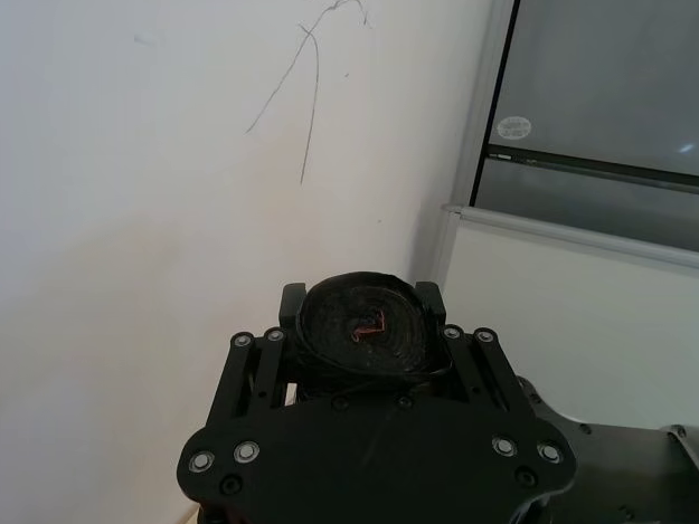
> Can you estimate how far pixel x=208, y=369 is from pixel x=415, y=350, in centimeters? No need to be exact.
22 cm
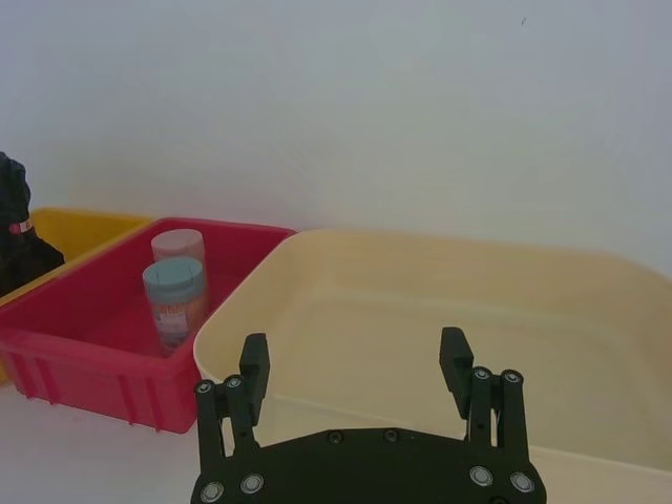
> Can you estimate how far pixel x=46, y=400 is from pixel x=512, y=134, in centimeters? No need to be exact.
46 cm
